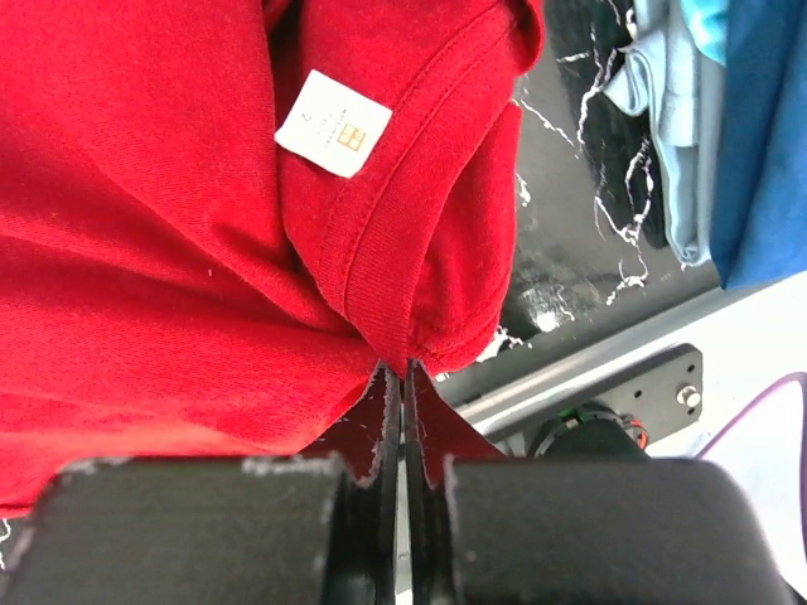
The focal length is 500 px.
Operator: if the hand moves 33 millimetres straight ahead, does it still fall short of the white label at (334, 125)
Answer yes or no.
Robot: yes
Operator: Current distance from fingertips to the red cloth at (208, 290)?
Robot: approx 87 millimetres
Operator: Is the white label at (334, 125) positioned to the left or right of the gripper in this frame?
Robot: Looks like left.
